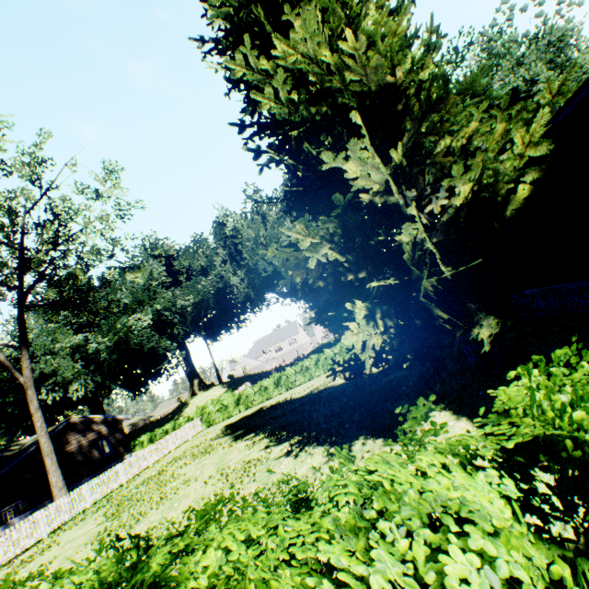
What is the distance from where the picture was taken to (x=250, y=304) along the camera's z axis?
125 feet

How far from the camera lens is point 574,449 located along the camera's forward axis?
149cm

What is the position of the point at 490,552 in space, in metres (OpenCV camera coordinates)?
(0.71, 0.94, 1.07)

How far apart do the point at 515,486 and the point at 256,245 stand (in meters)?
32.1

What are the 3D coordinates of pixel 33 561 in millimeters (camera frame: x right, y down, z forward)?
(-10479, 10738, 11828)

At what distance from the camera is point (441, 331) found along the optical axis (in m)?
7.29

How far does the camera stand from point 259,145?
9.77 metres

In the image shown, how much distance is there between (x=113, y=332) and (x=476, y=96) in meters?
44.5

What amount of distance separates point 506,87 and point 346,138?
25.2m

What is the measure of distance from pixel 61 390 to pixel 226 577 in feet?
138

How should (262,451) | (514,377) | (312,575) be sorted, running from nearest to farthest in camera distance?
(312,575), (514,377), (262,451)

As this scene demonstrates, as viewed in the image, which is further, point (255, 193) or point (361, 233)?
point (255, 193)

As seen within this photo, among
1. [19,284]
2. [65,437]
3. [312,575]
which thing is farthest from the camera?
[65,437]

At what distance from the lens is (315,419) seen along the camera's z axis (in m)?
12.4

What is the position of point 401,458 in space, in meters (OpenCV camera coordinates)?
(0.77, 1.18, 2.11)

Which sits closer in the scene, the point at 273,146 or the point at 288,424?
the point at 273,146

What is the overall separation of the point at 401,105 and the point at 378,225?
10.9 feet

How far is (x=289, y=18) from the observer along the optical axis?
27.1 feet

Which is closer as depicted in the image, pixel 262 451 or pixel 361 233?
pixel 361 233

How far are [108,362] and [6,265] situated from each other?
79.1 ft

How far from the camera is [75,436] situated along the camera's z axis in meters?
27.3

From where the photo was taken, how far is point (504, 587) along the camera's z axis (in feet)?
3.79

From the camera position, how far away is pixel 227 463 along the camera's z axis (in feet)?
40.3
